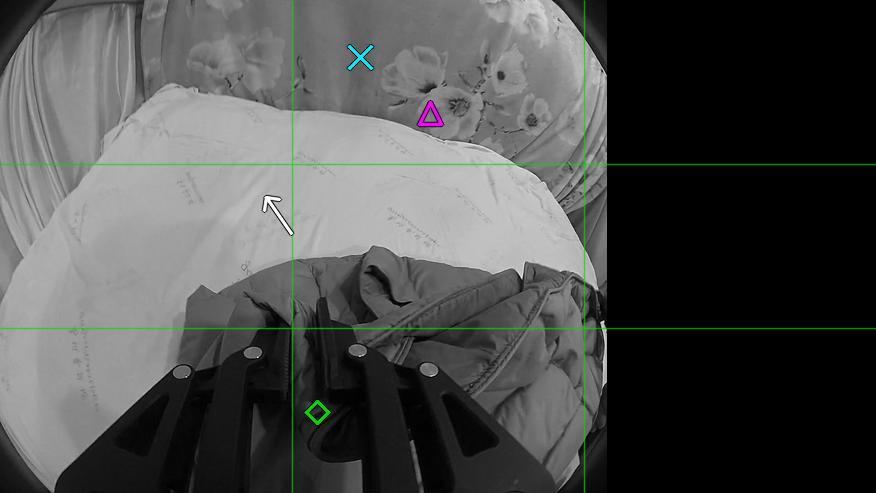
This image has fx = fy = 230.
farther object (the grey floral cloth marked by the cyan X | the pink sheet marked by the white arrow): The grey floral cloth.
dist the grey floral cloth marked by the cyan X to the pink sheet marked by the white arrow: 18.2 inches.
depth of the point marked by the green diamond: 3.0 inches.
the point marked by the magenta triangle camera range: 21.0 inches.
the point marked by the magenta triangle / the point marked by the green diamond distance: 29.4 inches.
